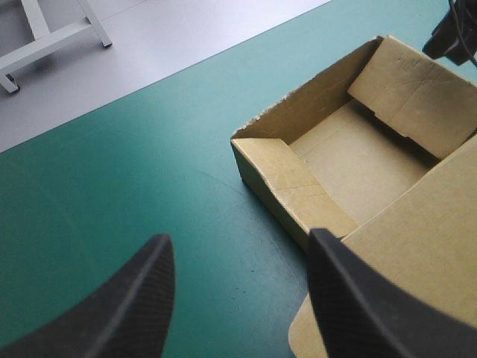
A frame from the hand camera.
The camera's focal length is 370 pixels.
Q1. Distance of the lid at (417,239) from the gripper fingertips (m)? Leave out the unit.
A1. 0.322

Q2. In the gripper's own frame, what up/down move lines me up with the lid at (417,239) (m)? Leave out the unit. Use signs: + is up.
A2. -0.137

